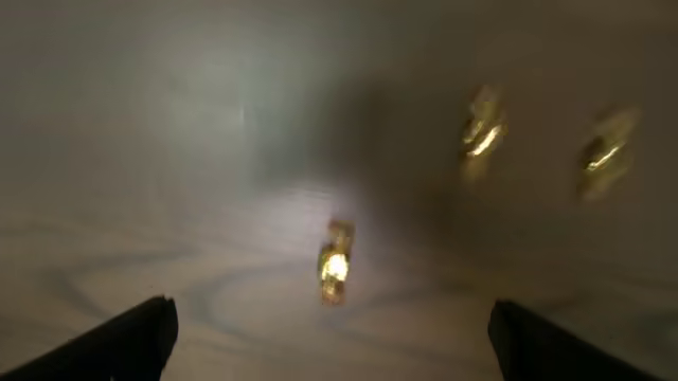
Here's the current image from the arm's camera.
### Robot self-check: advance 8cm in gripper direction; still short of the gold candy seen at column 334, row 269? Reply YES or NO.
YES

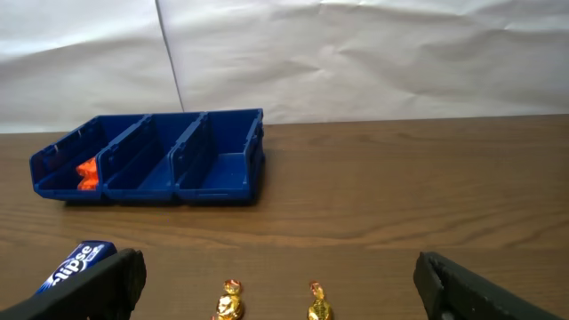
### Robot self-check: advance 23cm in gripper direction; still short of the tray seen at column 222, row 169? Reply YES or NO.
YES

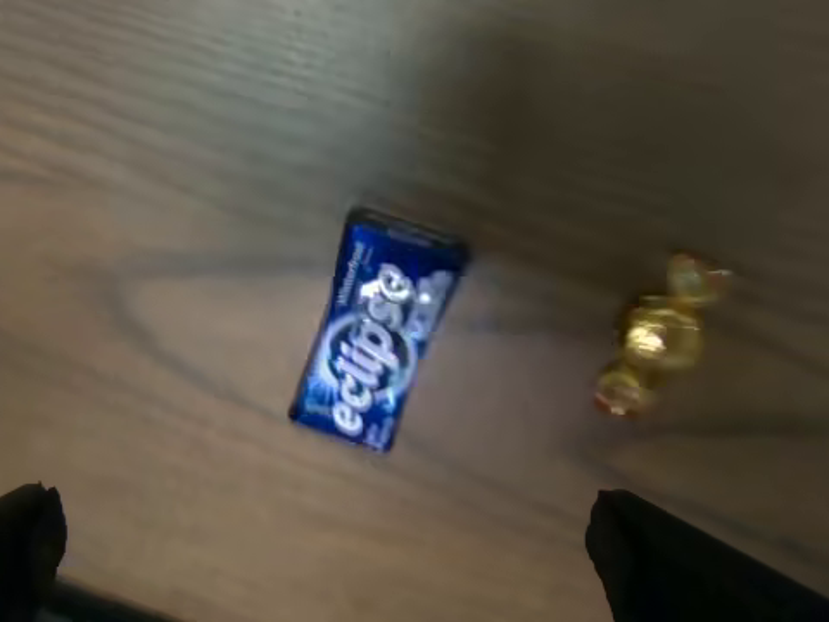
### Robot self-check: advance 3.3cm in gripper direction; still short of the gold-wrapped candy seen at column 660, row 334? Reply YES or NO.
YES

